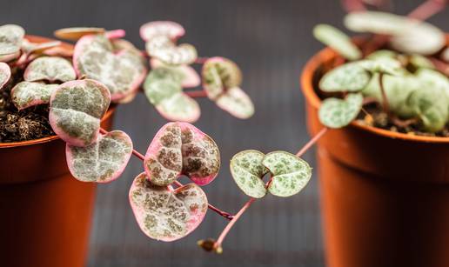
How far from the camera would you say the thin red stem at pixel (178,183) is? ~19.5 centimeters
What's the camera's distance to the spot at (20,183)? ~19.4 centimeters
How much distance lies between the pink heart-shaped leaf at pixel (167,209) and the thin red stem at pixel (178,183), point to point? ~0.8 centimeters
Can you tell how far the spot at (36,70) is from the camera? ~20.5 centimeters
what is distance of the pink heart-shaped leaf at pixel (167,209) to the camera ~18.8 centimeters
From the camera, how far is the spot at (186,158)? ~19.2 centimeters
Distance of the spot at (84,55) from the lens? ~20.9 centimeters
